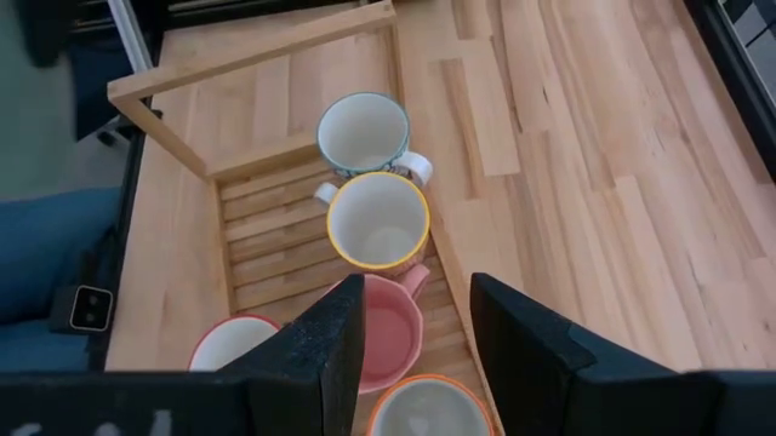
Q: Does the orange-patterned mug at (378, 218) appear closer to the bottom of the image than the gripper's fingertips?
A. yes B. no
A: B.
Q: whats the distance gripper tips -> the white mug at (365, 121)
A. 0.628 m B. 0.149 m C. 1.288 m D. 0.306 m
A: D.
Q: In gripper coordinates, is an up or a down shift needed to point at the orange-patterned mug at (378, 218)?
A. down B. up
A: A.
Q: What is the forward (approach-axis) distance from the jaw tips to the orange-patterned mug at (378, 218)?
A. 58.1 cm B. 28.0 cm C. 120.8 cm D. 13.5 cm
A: B.
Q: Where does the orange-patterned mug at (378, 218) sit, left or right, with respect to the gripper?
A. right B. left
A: B.
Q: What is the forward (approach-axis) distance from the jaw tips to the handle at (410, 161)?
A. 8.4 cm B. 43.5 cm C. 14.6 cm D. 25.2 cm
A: D.
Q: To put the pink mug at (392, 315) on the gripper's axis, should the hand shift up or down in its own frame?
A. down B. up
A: A.
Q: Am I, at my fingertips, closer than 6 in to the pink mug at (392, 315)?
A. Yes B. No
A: B.
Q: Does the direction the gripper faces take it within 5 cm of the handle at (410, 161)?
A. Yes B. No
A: A.
